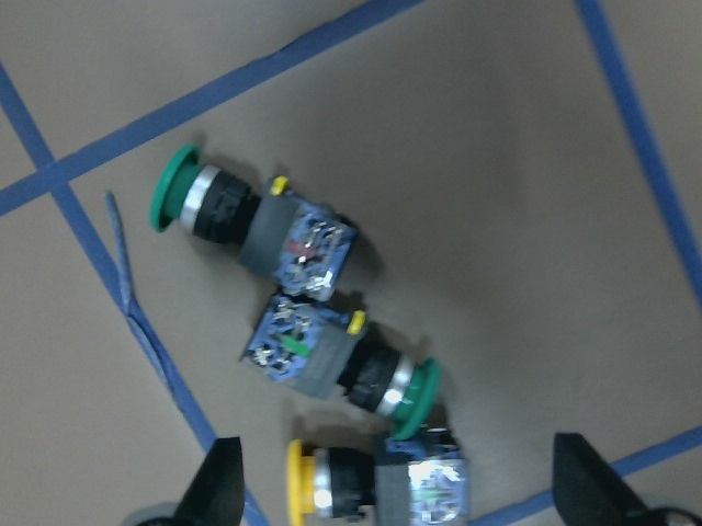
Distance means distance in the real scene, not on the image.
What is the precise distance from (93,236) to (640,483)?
0.28m

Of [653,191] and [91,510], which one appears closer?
[653,191]

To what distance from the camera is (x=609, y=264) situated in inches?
8.96

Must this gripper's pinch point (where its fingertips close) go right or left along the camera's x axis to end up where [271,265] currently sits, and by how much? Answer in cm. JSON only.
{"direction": "left", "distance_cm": 4.5}

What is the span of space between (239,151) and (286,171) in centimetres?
2.2

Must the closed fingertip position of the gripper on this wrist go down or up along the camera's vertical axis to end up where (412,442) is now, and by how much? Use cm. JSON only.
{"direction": "down", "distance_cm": 2.2}

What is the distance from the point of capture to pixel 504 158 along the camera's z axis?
8.66 inches

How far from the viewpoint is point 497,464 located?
9.67 inches

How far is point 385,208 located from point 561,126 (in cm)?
8.2

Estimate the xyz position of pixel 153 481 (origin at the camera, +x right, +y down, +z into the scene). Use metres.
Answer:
(-0.099, 0.106, 0.249)

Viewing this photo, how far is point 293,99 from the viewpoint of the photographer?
0.713 feet

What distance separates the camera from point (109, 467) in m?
0.25

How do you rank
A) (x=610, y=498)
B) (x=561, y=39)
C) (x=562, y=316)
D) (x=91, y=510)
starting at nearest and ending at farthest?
(x=610, y=498)
(x=561, y=39)
(x=562, y=316)
(x=91, y=510)

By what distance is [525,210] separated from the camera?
0.735 feet

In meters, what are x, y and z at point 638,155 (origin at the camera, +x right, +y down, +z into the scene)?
(0.123, -0.047, 0.219)

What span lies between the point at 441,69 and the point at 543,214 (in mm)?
77

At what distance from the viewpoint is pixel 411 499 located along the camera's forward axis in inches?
8.56

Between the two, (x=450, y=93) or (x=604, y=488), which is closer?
(x=604, y=488)

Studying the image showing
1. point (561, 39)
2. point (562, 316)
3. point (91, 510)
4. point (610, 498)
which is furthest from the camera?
point (91, 510)

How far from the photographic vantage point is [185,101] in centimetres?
21.8

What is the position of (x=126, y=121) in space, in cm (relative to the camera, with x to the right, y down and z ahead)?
(-9.8, -6.2, 22.0)

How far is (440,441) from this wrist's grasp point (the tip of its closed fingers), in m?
0.08

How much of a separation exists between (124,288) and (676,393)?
26.1cm

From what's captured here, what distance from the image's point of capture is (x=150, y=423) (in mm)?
244

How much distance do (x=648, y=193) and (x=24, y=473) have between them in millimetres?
322

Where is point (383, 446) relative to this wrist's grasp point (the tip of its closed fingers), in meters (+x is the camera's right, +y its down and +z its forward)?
(0.001, 0.025, 0.070)

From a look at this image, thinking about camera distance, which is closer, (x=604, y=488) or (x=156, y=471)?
(x=604, y=488)
